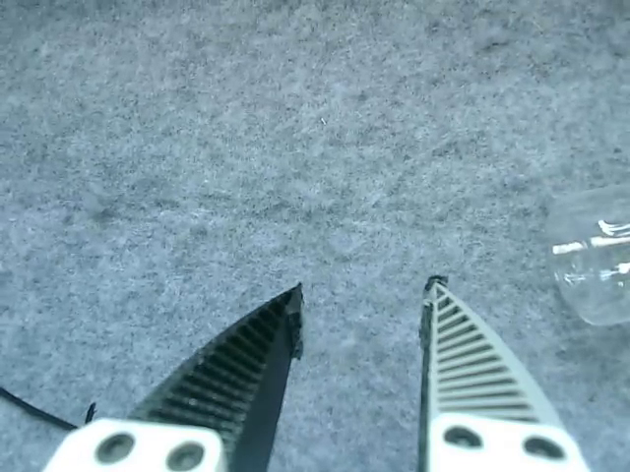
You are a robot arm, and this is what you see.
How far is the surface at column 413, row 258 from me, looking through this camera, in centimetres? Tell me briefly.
The depth of the surface at column 413, row 258 is 16.9 cm.
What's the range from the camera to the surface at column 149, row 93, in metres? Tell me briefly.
The distance between the lens and the surface at column 149, row 93 is 0.206 m.
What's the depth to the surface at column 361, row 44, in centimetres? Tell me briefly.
The estimated depth of the surface at column 361, row 44 from the camera is 19.8 cm.
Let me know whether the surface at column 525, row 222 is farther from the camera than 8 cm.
Yes
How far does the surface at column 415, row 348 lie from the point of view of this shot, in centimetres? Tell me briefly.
Looking through the camera, the surface at column 415, row 348 is about 16.1 cm away.
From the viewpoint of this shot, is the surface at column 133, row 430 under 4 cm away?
No
